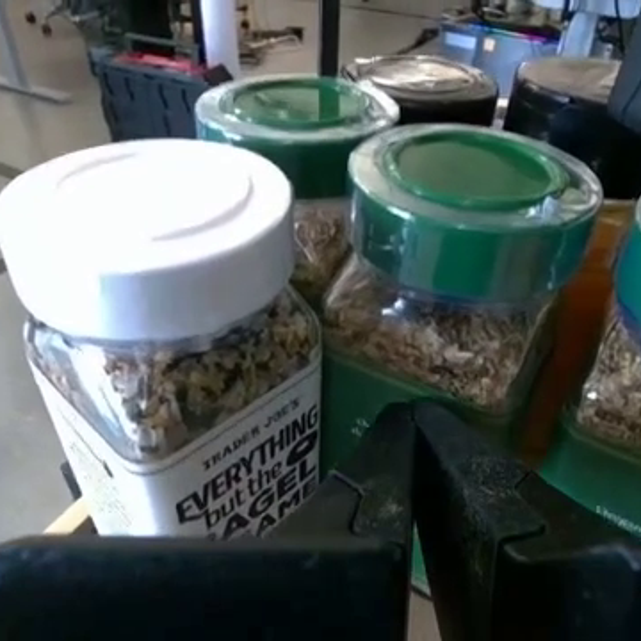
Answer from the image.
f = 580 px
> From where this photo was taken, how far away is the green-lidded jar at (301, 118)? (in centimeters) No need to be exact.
12 centimeters
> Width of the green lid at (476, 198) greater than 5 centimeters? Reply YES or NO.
NO
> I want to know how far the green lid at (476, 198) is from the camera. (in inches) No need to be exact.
4 inches
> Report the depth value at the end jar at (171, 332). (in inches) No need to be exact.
3 inches
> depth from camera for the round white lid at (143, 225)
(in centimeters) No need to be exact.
8 centimeters
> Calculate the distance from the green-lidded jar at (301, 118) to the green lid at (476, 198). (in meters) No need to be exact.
0.05 meters
